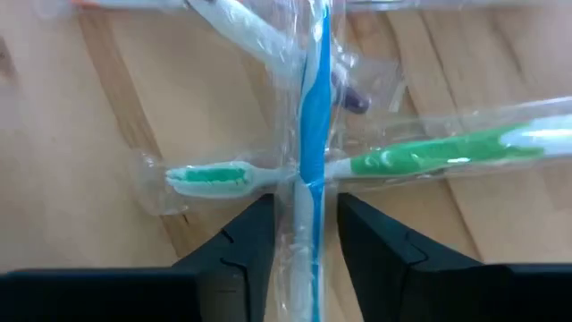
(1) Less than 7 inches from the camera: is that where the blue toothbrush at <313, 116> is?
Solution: Yes.
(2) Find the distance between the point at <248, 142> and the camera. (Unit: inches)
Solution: 4.4
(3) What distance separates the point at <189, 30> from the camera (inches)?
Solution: 4.4
